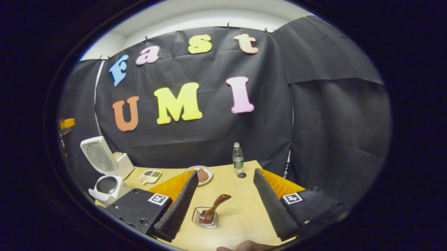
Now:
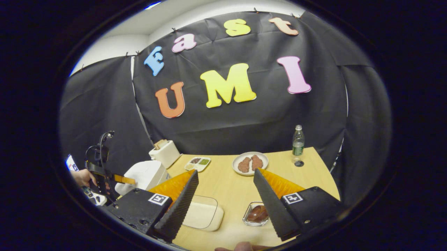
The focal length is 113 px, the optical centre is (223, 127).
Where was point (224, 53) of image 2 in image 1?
[179, 70]
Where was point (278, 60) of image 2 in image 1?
[227, 81]
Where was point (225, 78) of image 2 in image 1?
[175, 97]
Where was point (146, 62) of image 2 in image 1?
[111, 70]
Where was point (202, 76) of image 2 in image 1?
[155, 93]
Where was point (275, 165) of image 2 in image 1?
[220, 177]
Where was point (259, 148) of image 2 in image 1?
[205, 162]
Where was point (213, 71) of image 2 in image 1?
[167, 88]
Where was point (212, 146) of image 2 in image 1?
[162, 160]
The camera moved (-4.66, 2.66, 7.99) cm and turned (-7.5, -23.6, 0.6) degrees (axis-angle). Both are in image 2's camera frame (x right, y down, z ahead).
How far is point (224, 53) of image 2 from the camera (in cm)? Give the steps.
In image 1: (179, 70)
Lens distortion: too large to triangulate
Depth by eye ≈ 66.8 cm
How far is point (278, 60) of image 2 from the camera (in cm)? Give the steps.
In image 1: (227, 81)
Lens distortion: too large to triangulate
Depth by eye ≈ 57.2 cm
